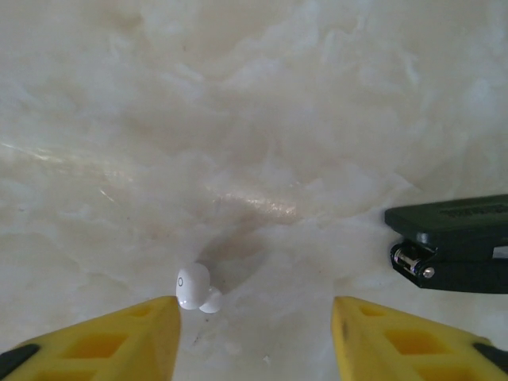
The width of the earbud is 18 mm.
